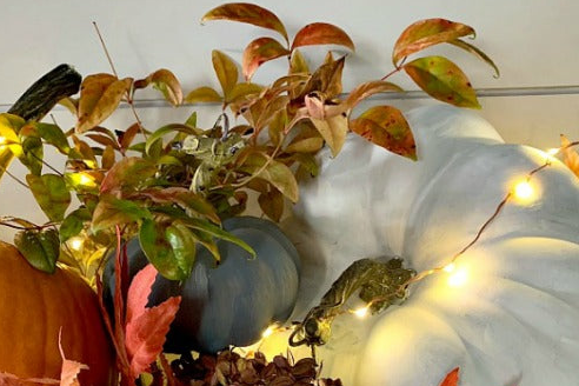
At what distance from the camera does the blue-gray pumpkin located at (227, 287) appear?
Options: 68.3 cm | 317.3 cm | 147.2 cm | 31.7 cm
68.3 cm
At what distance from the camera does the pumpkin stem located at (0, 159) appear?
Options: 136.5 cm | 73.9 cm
73.9 cm
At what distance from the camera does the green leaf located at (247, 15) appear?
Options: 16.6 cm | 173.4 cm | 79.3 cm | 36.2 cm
79.3 cm
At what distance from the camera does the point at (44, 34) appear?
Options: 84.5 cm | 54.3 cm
84.5 cm
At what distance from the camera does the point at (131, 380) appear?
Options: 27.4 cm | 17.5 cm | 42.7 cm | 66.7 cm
66.7 cm
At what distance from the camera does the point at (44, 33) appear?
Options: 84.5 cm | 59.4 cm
84.5 cm
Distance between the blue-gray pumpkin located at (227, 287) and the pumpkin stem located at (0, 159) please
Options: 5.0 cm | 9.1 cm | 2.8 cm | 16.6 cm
16.6 cm
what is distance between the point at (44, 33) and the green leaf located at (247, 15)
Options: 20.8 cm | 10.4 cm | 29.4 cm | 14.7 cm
14.7 cm
